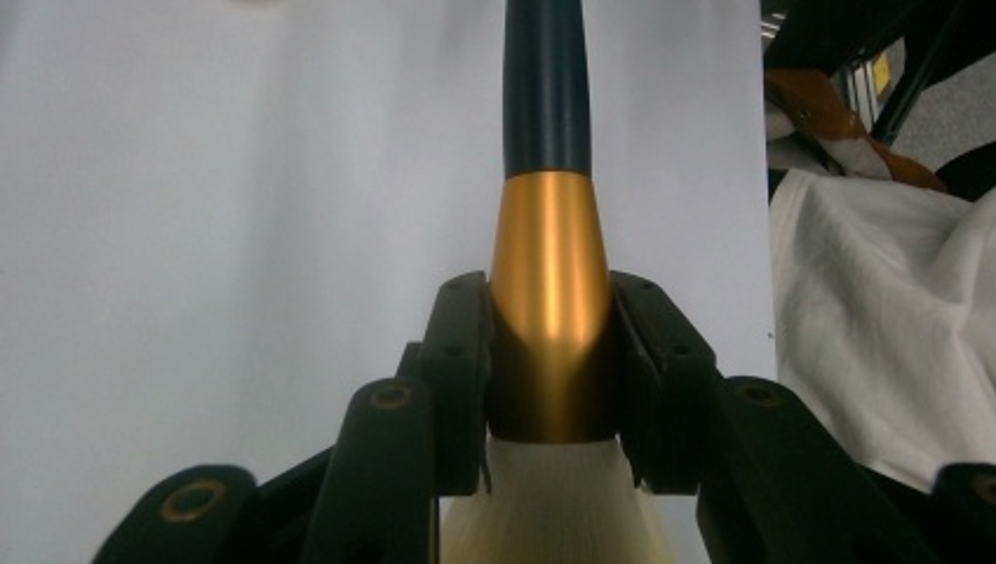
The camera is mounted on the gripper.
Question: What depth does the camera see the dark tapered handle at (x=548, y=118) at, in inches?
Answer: 3.2 inches

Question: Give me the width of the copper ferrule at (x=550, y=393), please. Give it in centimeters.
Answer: 1.9 centimeters

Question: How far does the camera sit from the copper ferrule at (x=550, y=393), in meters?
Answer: 0.077 meters

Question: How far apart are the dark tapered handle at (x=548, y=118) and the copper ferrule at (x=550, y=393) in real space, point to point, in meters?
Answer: 0.043 meters

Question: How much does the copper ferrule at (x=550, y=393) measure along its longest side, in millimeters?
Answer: 41 millimeters

